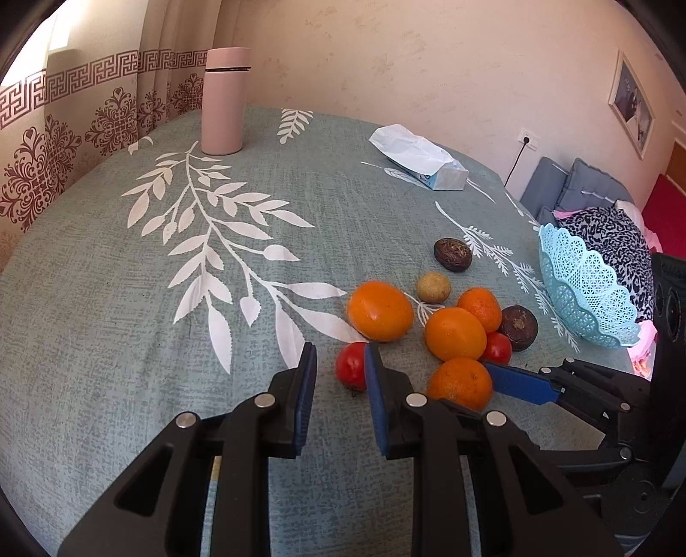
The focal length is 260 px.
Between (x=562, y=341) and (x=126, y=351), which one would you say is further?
(x=562, y=341)

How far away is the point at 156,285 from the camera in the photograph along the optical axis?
0.501ft

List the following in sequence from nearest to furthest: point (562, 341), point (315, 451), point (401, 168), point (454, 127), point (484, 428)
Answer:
point (484, 428), point (315, 451), point (562, 341), point (401, 168), point (454, 127)

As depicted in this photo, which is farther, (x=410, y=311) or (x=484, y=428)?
(x=410, y=311)

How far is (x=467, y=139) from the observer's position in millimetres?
1056

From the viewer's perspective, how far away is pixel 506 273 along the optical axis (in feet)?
0.873

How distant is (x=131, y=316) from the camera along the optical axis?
0.131 metres

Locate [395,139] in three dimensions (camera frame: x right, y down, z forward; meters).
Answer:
(0.084, -0.217, 0.352)

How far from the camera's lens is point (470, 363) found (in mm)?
134

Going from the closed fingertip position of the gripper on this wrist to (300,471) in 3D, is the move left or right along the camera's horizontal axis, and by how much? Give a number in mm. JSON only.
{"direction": "left", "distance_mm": 18}

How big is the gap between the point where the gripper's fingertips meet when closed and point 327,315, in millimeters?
45

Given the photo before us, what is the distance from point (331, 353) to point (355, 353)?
0.075 ft

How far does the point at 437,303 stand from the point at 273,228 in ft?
0.502

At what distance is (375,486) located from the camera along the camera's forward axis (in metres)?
0.100

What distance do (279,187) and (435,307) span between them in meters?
0.202

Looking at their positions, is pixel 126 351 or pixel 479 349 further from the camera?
pixel 479 349

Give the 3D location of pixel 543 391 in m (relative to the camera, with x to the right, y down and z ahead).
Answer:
(0.118, 0.063, 0.110)

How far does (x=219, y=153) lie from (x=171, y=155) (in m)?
0.071

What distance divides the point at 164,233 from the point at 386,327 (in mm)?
194

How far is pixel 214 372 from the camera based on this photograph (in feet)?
0.412

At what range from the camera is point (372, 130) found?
47.8 centimetres

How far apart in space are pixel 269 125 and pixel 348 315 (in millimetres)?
410

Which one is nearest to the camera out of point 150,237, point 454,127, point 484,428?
point 484,428

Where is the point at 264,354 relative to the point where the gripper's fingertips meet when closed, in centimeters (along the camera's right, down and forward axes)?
(-4.2, 0.5, 1.0)

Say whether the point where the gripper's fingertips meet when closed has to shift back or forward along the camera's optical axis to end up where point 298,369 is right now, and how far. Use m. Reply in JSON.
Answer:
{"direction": "back", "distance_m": 0.035}

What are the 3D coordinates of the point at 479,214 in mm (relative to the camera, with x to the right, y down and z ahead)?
(217, -107, 360)

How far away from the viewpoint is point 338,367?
138 millimetres
